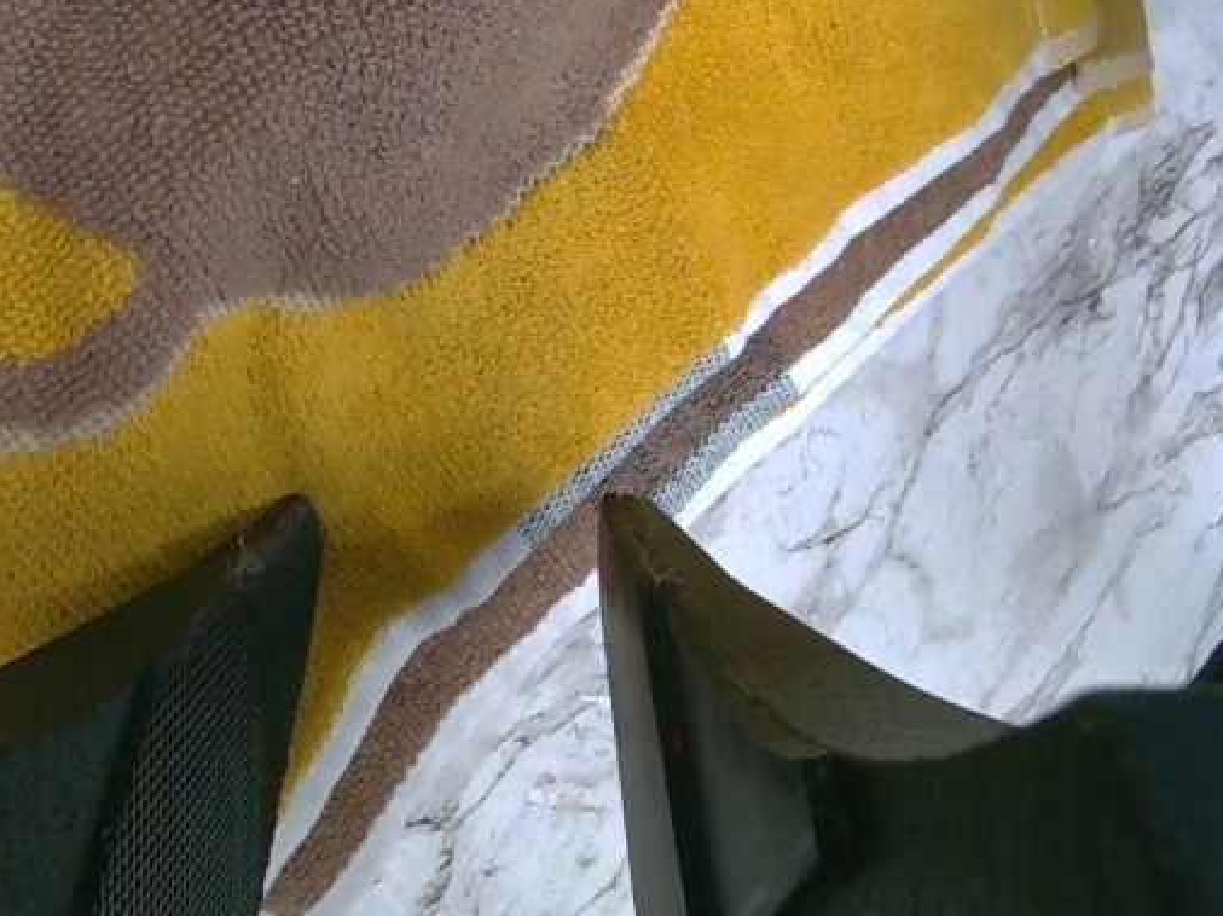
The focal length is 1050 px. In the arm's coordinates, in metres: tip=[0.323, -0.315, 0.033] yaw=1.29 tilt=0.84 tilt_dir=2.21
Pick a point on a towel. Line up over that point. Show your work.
Towel: pixel (373, 151)
Spot straight below the gripper: (427, 501)
Offset right in the image ~ -0.010 m
Offset up in the image ~ 0.050 m
Image right, in the arm's axes = (cos(yaw), sin(yaw)) = (cos(1.29), sin(1.29)) = (0.277, 0.961)
Image up, in the arm's axes = (-sin(yaw), cos(yaw)) = (-0.961, 0.277)
Move = offset right * image right + offset up * image up = -0.010 * (0.277, 0.961) + 0.050 * (-0.961, 0.277) = (-0.051, 0.004) m
New position = tip + move = (0.323, -0.315) + (-0.051, 0.004) = (0.272, -0.311) m
Distance to move = sqrt((-0.051)**2 + 0.004**2) = 0.051 m
Lined up before moving (within 0.02 m)? 0.051 >= 0.02, so no
